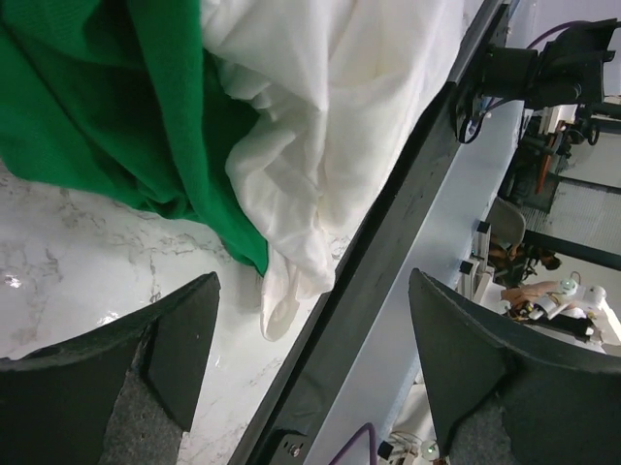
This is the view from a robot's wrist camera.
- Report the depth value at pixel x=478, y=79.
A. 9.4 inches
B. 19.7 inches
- B.
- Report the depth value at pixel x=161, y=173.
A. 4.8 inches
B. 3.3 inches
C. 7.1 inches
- A.
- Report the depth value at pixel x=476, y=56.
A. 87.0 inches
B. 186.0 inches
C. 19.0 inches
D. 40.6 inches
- C.
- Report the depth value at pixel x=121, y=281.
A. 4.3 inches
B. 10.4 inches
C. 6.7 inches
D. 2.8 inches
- C.
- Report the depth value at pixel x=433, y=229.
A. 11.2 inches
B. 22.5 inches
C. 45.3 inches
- B.
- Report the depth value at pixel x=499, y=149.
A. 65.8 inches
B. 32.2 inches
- B.
